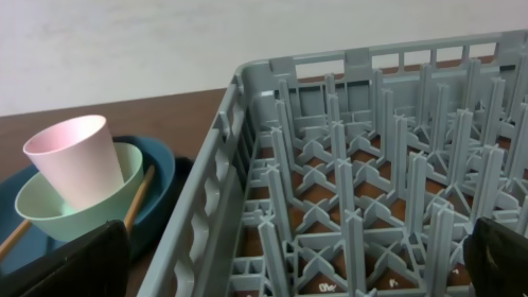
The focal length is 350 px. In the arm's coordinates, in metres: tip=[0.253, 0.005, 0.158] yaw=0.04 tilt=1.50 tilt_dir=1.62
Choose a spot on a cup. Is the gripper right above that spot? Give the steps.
Cup: at (70, 152)
Spot straight below the gripper: below the image
Gap right in the image: about -0.217 m
Gap up in the image: about 0.193 m
Image right, in the arm's axes = (cos(yaw), sin(yaw)) = (cos(0.04), sin(0.04)) = (0.999, 0.040)
Image up, in the arm's axes = (-sin(yaw), cos(yaw)) = (-0.040, 0.999)
Move = gap right * image right + gap up * image up = -0.217 * (0.999, 0.040) + 0.193 * (-0.040, 0.999) = (-0.225, 0.184) m
Goal = tip + move = (0.253, 0.005) + (-0.225, 0.184) = (0.028, 0.189) m
Distance to move = sqrt((-0.225)^2 + 0.184^2) = 0.291 m
Lined up (within 0.02 m)? 0.291 >= 0.02, so no
